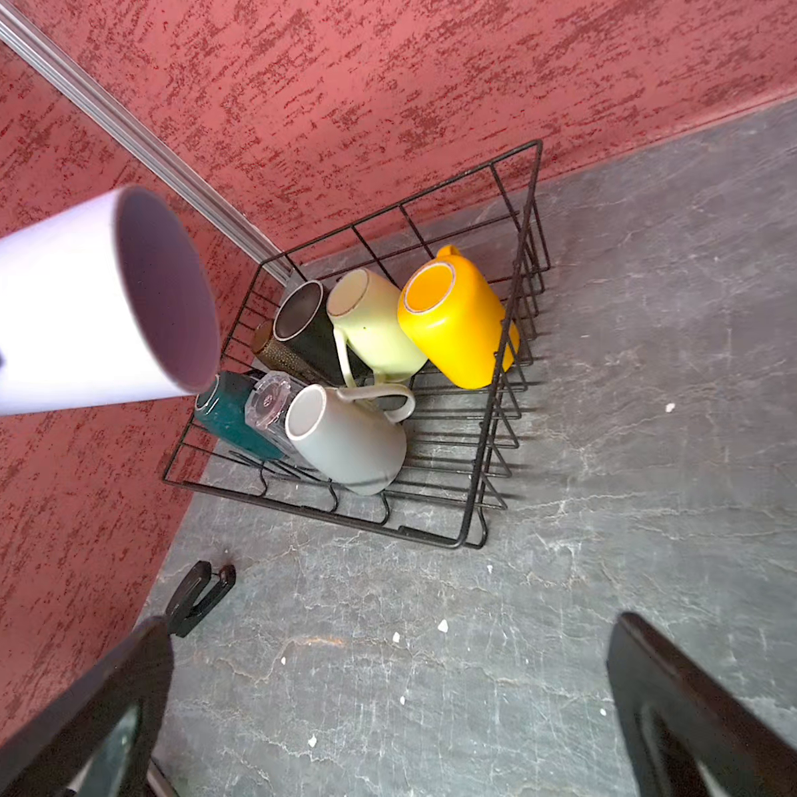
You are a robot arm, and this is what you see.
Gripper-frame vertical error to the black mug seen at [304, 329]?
Down: 77 millimeters.
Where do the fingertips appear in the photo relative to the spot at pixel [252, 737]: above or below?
Above.
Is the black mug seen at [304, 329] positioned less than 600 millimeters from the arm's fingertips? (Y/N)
Y.
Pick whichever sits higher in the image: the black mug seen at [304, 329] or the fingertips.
The black mug seen at [304, 329].
